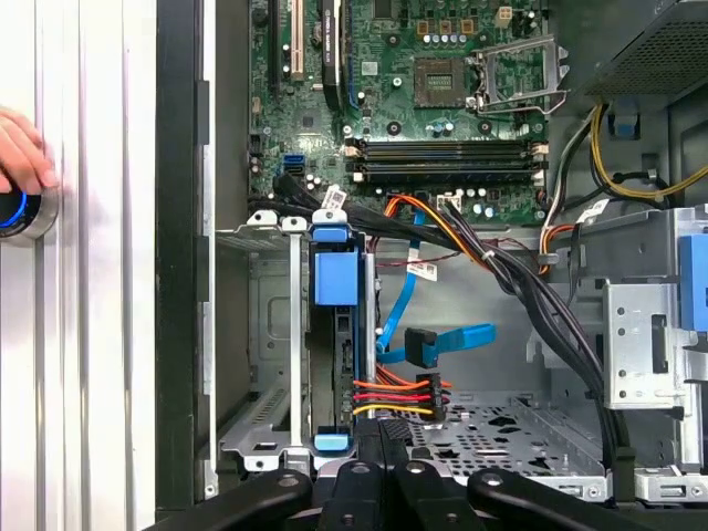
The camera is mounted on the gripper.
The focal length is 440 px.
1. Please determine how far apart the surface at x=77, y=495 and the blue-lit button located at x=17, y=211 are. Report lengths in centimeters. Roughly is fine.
approx. 25 centimeters
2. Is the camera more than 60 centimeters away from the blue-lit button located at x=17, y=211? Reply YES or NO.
NO
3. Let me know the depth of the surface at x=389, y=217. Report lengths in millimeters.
approx. 294 millimeters
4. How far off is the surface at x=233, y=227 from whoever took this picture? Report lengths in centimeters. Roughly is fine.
approx. 30 centimeters
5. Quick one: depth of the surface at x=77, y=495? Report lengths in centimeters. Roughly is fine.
approx. 38 centimeters
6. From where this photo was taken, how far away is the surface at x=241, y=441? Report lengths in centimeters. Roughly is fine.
approx. 23 centimeters
